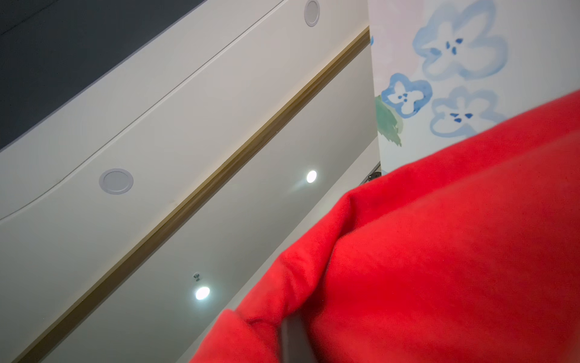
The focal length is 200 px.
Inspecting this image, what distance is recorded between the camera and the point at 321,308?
3.67 inches

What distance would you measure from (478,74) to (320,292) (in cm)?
23.5

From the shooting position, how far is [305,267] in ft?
0.293

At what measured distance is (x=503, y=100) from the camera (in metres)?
0.181

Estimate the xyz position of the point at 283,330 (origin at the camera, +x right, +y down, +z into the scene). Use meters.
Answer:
(0.003, 0.046, 0.067)

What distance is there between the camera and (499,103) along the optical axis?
184mm

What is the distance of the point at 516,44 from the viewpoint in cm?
16.1

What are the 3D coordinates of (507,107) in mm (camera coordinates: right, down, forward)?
(207, -61, 181)

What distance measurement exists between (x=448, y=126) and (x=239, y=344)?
28.2cm

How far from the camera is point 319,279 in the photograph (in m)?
0.096

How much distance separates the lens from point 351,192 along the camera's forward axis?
0.102 meters

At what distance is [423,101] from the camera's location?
0.235 m

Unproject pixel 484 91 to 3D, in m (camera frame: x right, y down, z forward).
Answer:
(0.194, -0.078, 0.188)

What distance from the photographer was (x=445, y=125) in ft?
0.748
